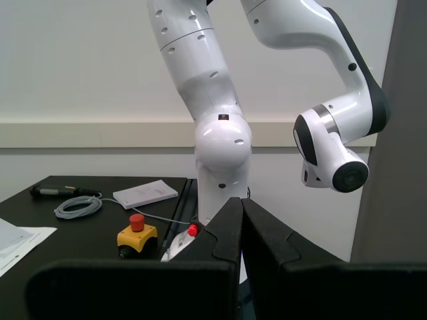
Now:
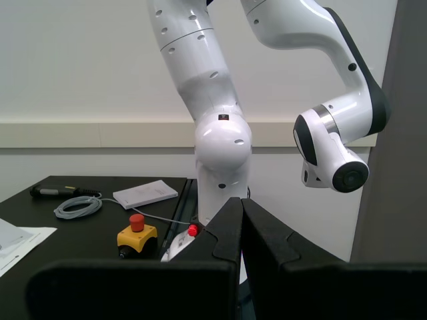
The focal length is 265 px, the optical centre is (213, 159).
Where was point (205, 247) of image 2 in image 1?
on the gripper
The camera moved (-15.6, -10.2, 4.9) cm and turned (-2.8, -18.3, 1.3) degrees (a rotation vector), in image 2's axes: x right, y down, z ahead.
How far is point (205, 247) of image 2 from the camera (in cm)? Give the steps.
In image 1: it moves with the camera, so can't triangulate
Depth by eye: about 6.8 cm
